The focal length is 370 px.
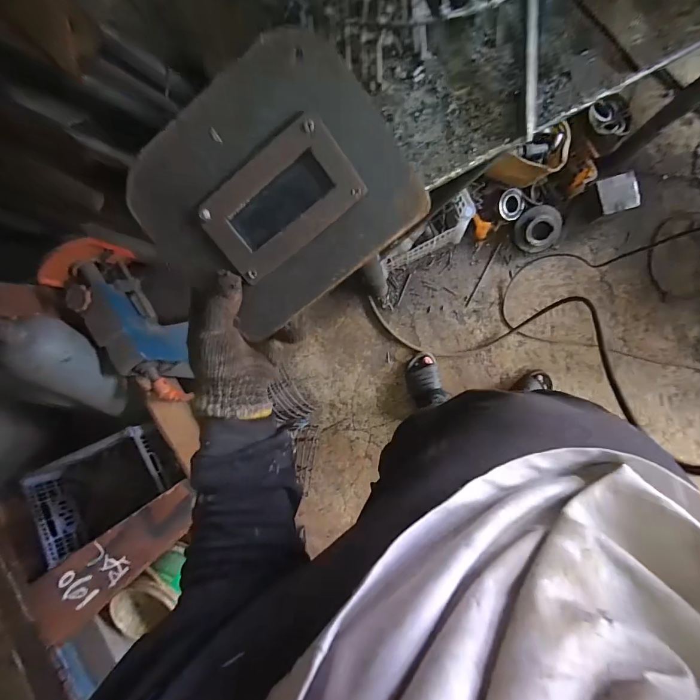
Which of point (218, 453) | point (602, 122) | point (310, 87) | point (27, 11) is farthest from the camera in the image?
point (602, 122)

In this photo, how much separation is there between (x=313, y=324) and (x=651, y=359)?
3.542ft

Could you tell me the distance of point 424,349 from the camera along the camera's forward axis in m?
1.242

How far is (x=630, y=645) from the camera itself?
15.0cm

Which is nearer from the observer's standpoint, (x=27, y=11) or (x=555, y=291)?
(x=27, y=11)

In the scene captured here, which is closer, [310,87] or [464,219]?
[310,87]

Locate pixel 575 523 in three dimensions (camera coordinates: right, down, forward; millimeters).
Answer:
(117, 90, 194)

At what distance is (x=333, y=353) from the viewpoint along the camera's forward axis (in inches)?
51.68

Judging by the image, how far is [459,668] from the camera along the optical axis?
0.432 feet

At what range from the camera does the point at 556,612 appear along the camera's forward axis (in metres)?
0.153

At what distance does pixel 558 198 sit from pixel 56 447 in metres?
1.774

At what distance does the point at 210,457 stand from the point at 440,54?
0.450 m

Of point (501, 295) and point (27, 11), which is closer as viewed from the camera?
point (27, 11)

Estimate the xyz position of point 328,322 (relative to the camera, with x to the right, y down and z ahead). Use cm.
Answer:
(-7.4, -9.5, 130.4)

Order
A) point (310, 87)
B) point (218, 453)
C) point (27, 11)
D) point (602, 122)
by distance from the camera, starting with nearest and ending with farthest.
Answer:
point (310, 87)
point (218, 453)
point (27, 11)
point (602, 122)

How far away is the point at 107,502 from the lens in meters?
1.277

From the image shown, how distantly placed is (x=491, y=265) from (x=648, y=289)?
45.7 centimetres

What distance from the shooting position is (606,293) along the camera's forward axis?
3.777 feet

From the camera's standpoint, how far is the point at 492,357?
48.52 inches

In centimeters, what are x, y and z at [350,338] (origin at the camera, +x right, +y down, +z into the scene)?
(0.1, -4.0, 129.8)

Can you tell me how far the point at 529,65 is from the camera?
34.1cm

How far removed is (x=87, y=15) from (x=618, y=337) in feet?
5.291

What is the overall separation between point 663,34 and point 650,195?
945 millimetres
